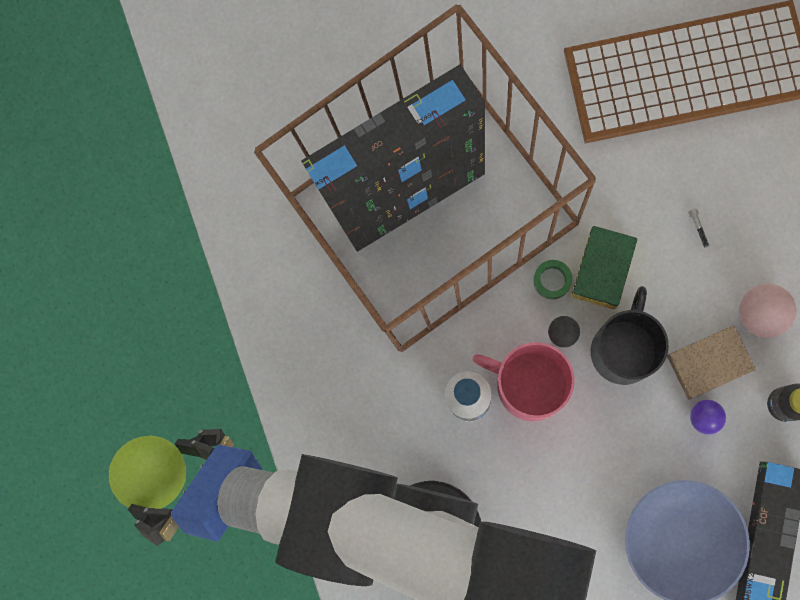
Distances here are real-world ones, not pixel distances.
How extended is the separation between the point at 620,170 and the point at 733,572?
51.7cm

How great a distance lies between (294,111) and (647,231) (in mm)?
491

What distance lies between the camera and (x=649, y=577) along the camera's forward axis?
1285 millimetres

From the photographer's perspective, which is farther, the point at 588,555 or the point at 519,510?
the point at 519,510

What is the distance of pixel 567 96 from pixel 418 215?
0.825 ft

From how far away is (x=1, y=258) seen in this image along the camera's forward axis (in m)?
2.265

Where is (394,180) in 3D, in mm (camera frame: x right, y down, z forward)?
(-6, -133, 1191)

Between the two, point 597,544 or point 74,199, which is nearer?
point 597,544

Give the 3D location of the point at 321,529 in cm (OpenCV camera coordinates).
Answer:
(-7.2, 21.1, 98.2)

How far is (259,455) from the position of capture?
215.8 centimetres

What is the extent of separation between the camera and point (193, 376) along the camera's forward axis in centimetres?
219.4

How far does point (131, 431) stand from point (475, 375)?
1.164 m

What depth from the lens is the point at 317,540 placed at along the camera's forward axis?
3.217 feet

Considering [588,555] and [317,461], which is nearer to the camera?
[588,555]

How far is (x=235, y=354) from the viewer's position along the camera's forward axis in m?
2.193

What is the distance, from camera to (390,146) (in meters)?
1.111

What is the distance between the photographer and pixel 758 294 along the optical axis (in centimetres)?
128.7
